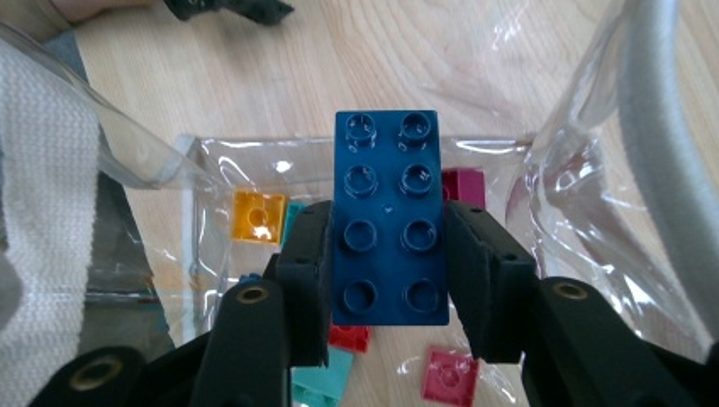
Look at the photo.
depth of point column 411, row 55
26.2 centimeters

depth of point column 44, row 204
12.5 centimeters

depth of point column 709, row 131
25.2 centimeters

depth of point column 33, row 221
12.5 centimeters

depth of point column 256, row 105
26.1 centimeters

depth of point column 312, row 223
9.3 centimeters

